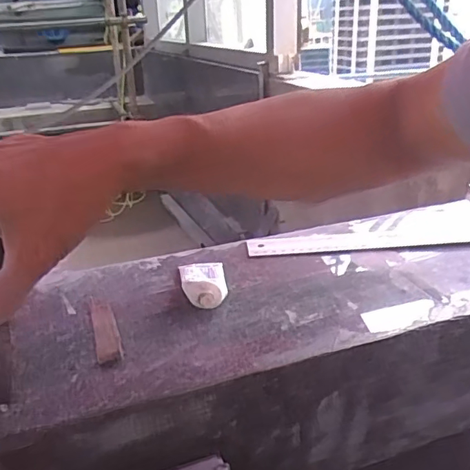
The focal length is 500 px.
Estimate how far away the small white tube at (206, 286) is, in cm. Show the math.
Opposite edges: (181, 286), (227, 286)
Physical size ≈ 4.4 cm
Size in the image = 227 - 181 = 46 px
Distance = focal length · physical size / size in the image = 500 · 4.4 / 46 = 47.8 cm
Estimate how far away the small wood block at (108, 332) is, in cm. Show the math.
Opposite edges: (101, 301), (111, 363)
Physical size ≈ 5.2 cm
Size in the image = √((111 - 101)² + (363 - 301)²) = 63 px
Distance = focal length · physical size / size in the image = 500 · 5.2 / 63 = 41.3 cm
